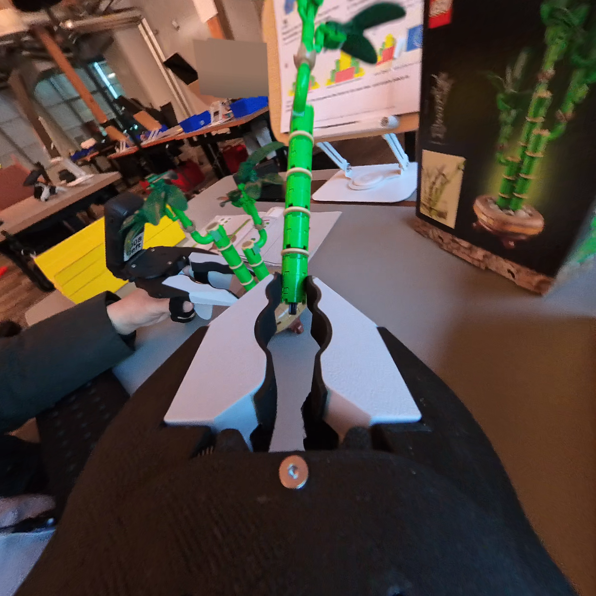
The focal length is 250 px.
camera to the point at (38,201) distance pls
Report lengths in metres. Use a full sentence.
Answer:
The point at (38,201) is at a depth of 1.684 m.
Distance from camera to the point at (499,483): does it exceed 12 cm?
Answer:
No.
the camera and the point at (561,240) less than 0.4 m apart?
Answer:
Yes.
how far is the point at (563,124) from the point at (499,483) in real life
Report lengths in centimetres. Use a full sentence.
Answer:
The distance separating the point at (499,483) and the point at (563,124) is roughly 26.0 cm.
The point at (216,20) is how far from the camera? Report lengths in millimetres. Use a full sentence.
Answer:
The camera sees the point at (216,20) at a depth of 2690 mm.
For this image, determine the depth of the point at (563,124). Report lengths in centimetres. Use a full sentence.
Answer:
Along the camera's viewing axis, the point at (563,124) is 18.3 cm out.
